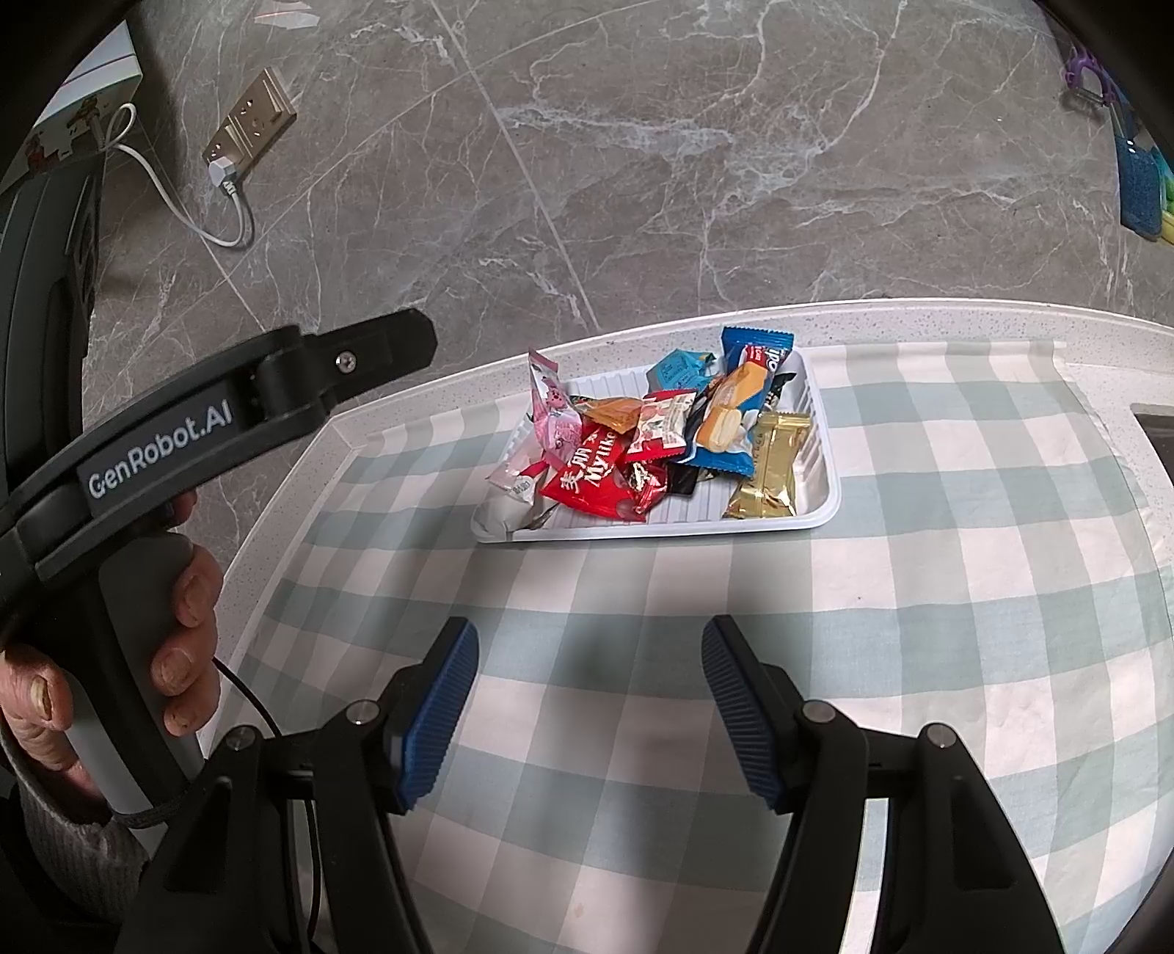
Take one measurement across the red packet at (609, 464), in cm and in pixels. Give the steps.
Physical size ~ 5.8 cm
Endpoints: (590, 512), (621, 436)
Apparent size = sqrt((621 - 590)**2 + (512 - 436)**2) = 82 px
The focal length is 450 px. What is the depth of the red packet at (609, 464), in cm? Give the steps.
Depth = focal length * physical size / apparent size = 450 * 5.8 / 82 = 31.8 cm
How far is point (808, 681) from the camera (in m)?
0.207
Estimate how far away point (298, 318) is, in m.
0.467
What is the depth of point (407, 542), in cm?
41.4
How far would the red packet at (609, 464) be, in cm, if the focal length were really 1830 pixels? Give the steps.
Depth = focal length * physical size / apparent size = 1830 * 5.8 / 82 = 129.4 cm
